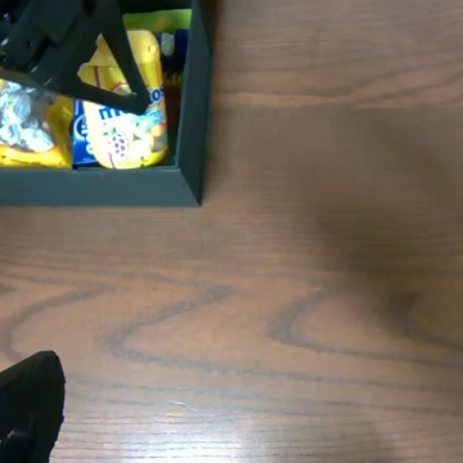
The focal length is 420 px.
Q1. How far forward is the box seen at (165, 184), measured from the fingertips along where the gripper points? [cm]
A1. 24.6

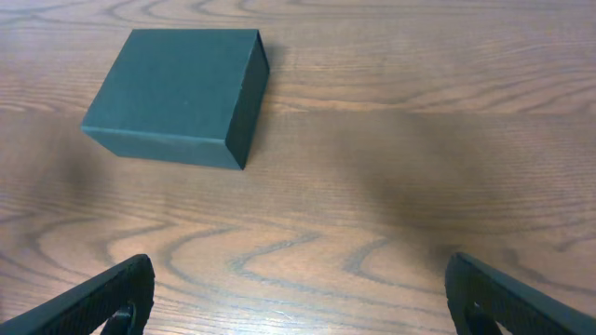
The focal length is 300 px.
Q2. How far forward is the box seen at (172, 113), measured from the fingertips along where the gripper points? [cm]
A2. 29.2

